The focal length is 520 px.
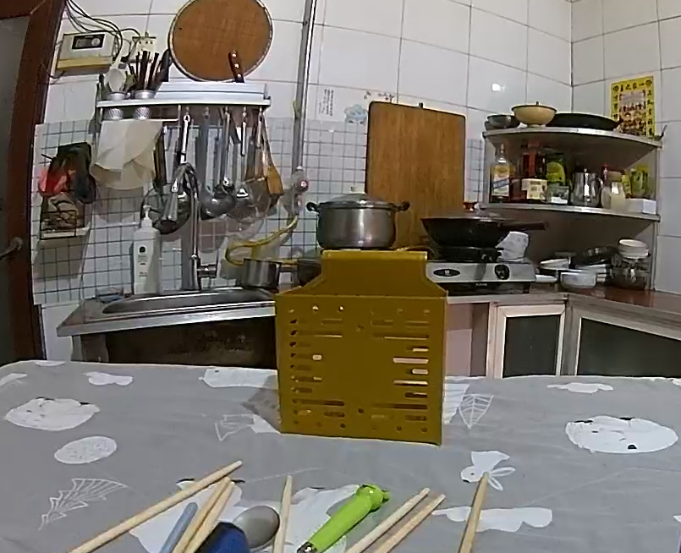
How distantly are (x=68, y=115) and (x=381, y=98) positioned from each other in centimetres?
117.0

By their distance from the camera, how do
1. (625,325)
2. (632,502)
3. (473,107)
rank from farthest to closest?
(473,107)
(625,325)
(632,502)

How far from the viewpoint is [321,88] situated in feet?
6.188

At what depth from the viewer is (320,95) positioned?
188.8cm

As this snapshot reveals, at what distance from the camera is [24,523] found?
0.966ft

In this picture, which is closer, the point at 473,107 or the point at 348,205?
the point at 348,205

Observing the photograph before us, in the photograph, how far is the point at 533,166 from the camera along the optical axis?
2048 millimetres

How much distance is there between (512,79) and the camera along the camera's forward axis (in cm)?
219.9

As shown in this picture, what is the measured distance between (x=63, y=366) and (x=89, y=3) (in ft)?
4.908

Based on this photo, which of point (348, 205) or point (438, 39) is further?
point (438, 39)

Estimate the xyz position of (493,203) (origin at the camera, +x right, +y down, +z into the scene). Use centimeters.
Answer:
(62.9, -31.9, 212.1)

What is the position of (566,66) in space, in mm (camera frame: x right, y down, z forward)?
(1059, -1110, 2314)

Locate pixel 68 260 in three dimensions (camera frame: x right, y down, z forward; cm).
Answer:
(-93.5, -9.1, 161.3)

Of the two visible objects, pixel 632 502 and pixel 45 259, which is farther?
pixel 45 259

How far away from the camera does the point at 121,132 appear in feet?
4.904

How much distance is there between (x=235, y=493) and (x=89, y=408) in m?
0.275

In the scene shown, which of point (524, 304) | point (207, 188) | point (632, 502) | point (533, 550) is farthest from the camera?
point (207, 188)

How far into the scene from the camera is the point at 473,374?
1.585 metres

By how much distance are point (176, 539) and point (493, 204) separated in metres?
2.031

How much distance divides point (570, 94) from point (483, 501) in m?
2.505

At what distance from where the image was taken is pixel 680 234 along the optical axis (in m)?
1.772

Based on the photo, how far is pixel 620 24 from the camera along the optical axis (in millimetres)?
2016

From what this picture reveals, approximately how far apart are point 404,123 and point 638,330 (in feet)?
3.858
